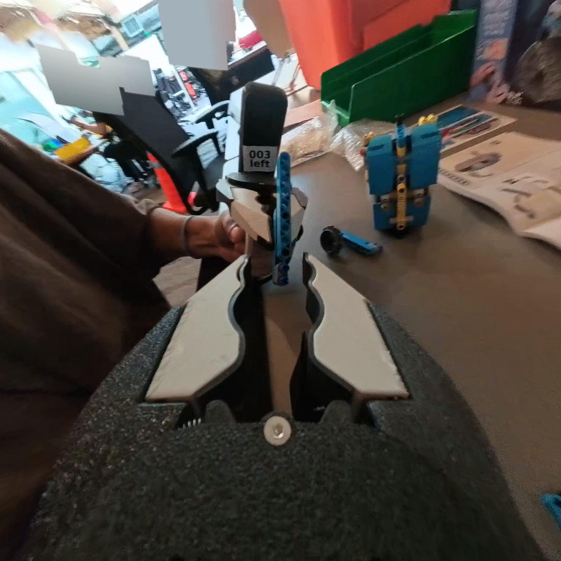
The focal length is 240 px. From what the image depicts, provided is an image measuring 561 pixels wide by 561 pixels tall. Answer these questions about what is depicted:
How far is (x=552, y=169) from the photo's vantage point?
0.27 m

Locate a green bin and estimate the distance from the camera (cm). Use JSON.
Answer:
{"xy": [394, 76], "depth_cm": 43.3}

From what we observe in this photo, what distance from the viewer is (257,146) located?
25.9cm

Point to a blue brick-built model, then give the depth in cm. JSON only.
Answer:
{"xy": [400, 179], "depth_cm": 24.6}

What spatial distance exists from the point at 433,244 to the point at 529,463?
0.21 metres

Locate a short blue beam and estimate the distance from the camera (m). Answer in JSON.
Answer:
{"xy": [346, 241], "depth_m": 0.324}

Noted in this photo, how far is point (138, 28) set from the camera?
4.35m

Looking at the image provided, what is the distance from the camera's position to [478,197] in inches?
11.27

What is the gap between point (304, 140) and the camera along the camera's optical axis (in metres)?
0.54

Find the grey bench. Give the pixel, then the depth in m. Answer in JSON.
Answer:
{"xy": [455, 303], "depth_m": 0.229}

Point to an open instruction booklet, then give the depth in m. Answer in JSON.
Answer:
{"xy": [500, 188], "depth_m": 0.278}

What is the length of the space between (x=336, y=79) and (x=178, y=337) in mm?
747

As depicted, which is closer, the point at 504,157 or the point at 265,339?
the point at 265,339

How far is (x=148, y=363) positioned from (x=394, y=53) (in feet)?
2.70

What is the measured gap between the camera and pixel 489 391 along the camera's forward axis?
180 mm

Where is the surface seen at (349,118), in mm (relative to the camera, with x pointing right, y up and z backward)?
(139, 328, -476)

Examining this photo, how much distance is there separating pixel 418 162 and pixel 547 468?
24.9 centimetres

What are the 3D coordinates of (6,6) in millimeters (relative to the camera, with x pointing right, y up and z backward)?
(-4442, 4437, -3817)

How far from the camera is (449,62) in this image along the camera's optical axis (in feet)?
1.42

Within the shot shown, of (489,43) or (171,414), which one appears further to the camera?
(489,43)

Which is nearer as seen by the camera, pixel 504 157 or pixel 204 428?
pixel 204 428

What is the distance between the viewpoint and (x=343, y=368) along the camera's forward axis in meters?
0.07
